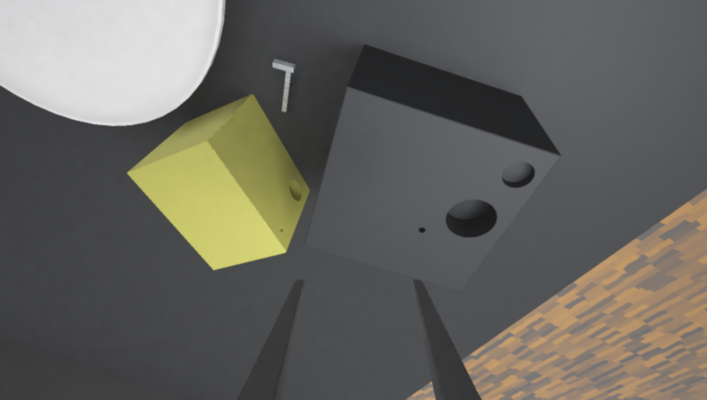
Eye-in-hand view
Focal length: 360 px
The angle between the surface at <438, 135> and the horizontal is 0 deg.
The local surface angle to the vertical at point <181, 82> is 55 deg.
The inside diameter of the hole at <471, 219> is 3 centimetres.
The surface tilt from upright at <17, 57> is 61 deg.
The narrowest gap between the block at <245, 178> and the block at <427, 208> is 2 centimetres.
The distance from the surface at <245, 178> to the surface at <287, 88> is 7 centimetres.
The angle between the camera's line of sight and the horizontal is 53 deg.
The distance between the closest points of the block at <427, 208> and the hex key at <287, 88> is 4 centimetres.
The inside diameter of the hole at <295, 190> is 2 centimetres.
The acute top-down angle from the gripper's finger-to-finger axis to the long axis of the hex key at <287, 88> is 76 deg.
